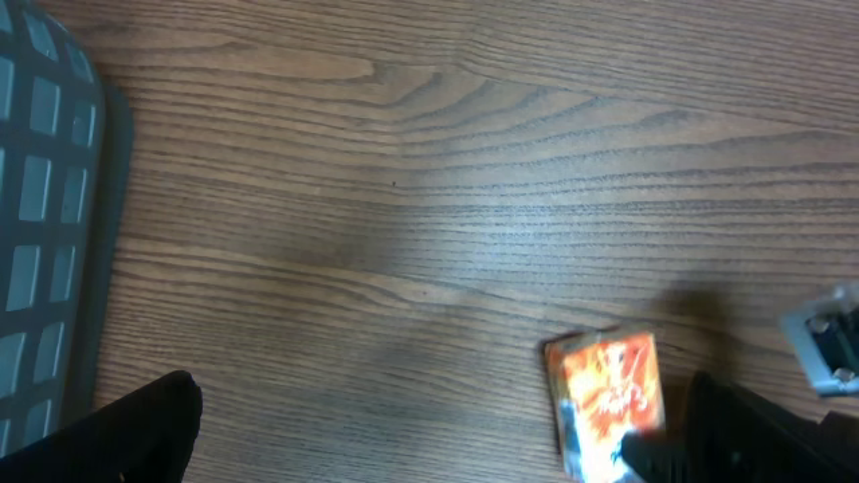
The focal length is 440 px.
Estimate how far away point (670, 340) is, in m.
0.251
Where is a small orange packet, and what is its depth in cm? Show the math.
Pixel: (600, 362)
Endpoints: (556, 415), (662, 400)
Span in the image = √((662 - 556)² + (415 - 400)²) = 107 px
Actual span ≈ 5.3 cm
Distance = focal length · actual span / span in the image = 440 · 5.3 / 107 = 21.8 cm
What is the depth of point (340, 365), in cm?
24.9
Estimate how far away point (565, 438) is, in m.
0.231
